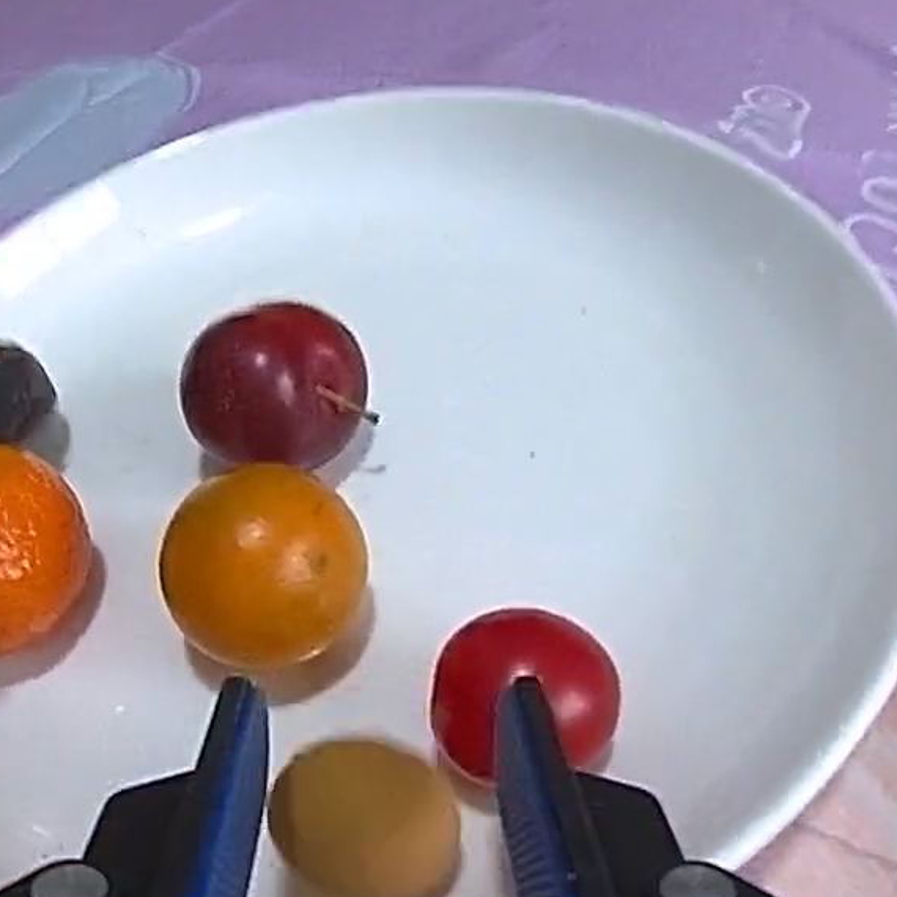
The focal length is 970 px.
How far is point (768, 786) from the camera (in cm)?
12.7
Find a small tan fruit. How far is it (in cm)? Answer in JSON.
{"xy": [364, 826], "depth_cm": 12.7}
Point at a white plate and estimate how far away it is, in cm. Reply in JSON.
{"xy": [623, 252], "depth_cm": 24.9}
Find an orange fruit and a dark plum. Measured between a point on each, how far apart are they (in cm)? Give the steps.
Orange fruit: at (262, 562), depth ≈ 16.7 cm
Dark plum: at (273, 381), depth ≈ 19.8 cm
Offset in the image plane ≈ 3.4 cm
Depth offset = 19.8 - 16.7 = 3.1 cm
Distance = √(offset in the image plane² + depth offset²) = √(3.4² + 3.1²) = 4.6 cm
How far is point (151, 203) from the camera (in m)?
0.282
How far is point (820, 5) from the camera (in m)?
0.388
